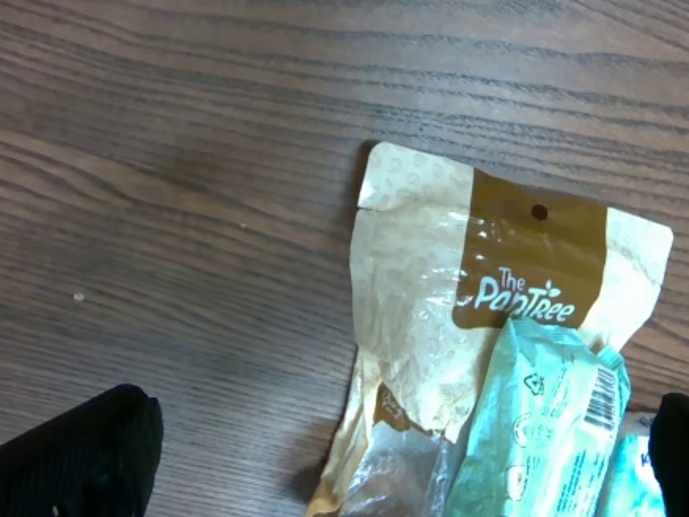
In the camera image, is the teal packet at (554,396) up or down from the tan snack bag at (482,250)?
Down
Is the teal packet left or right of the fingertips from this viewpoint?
Right
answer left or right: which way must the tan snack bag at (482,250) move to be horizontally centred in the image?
Left
